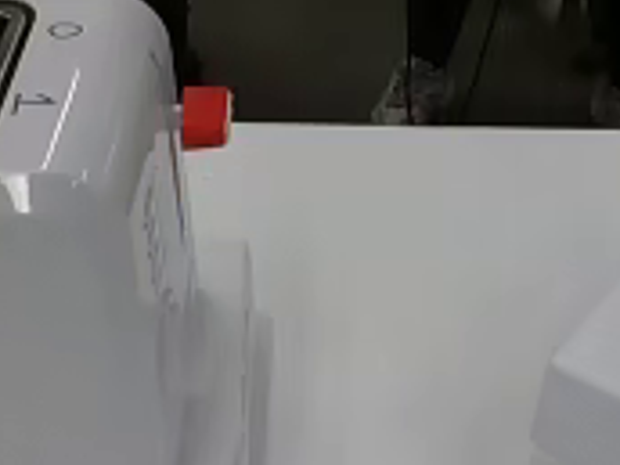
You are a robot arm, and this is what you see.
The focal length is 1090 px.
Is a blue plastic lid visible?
No

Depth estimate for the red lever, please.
It's roughly 45.7 cm from the lens.

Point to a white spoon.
This image doesn't seem to have a white spoon in it.

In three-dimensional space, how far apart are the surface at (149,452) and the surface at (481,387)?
approx 22.4 cm

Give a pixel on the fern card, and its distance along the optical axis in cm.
I don't see a fern card.

